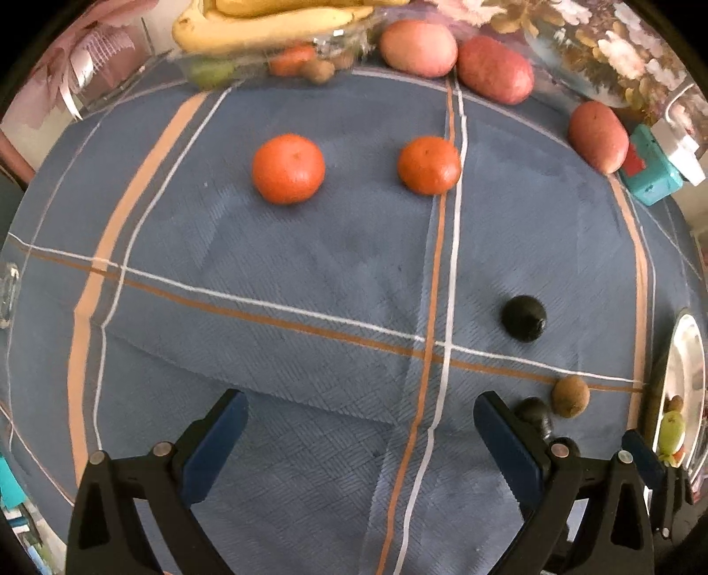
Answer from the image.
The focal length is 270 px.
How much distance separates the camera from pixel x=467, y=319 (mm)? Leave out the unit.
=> 132
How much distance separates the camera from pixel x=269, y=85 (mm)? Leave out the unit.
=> 163
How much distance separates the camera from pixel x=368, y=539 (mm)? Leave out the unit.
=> 103
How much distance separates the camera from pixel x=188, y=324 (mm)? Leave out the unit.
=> 121
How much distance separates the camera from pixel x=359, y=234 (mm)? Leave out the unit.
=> 137
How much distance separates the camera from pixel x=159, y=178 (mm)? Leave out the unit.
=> 140
